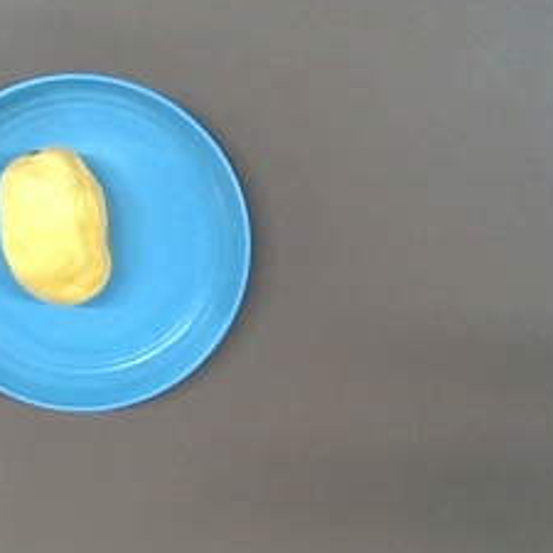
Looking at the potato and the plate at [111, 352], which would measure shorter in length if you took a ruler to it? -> the potato
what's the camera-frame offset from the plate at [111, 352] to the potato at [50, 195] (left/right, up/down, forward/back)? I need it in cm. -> 3.1 cm to the left / 8.9 cm up / 6.0 cm back
